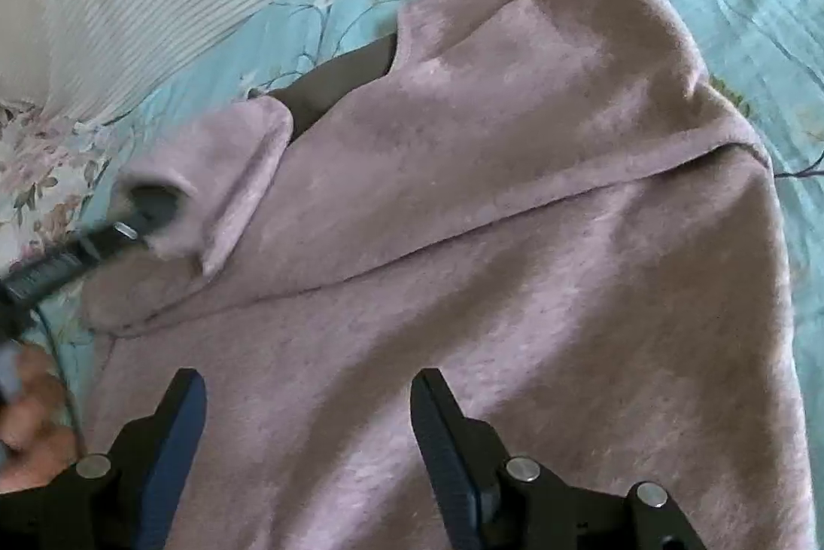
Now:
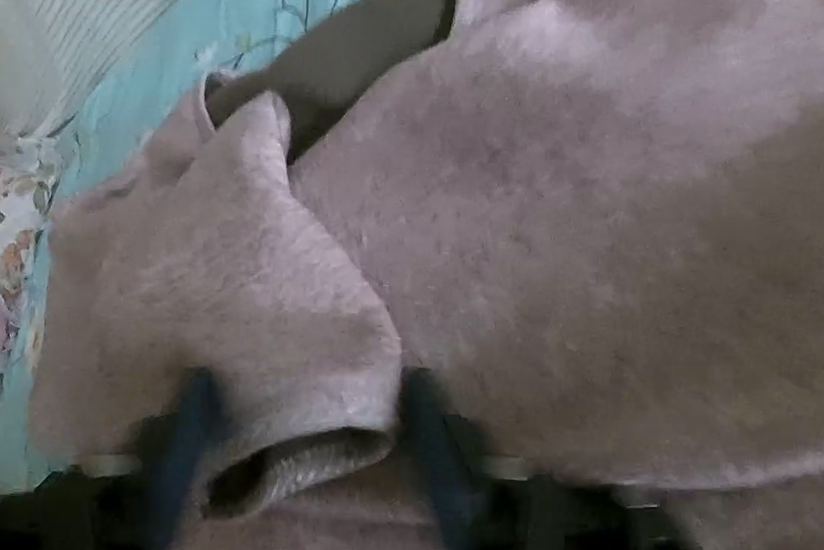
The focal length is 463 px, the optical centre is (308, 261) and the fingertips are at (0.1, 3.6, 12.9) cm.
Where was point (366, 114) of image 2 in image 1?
[335, 113]
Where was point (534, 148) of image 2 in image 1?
[412, 128]
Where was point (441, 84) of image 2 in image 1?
[374, 97]
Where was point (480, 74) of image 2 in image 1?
[390, 92]
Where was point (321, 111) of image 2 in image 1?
[314, 112]
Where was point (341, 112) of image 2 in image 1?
[323, 112]
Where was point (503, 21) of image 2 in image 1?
[411, 68]
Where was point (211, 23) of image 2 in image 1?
[254, 56]
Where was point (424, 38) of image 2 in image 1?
[374, 76]
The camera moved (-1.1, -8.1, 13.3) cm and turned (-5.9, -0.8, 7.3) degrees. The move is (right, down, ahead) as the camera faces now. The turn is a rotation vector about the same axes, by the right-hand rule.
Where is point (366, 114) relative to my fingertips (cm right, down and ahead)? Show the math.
Match in image 1: (335, 113)
Lens distortion: too large to triangulate
Depth by eye ≈ 14.6 cm
Right of the camera ≈ 1.9 cm
Down from the camera ≈ -4.8 cm
From the fingertips = (right, down, depth) - fingertips = (1.9, -4.8, 14.6) - (0.1, 3.6, 12.9) = (1.8, -8.4, 1.7) cm
Between the fingers? no
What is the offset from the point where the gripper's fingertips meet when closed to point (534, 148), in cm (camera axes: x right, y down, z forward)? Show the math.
Match in image 1: (412, 128)
Lens distortion: too large to triangulate
Depth by eye ≈ 11.1 cm
Right of the camera ≈ 6.1 cm
Down from the camera ≈ -3.0 cm
From the fingertips = (right, down, depth) - fingertips = (6.1, -3.0, 11.1) - (0.1, 3.6, 12.9) = (6.0, -6.6, -1.8) cm
Between the fingers? no
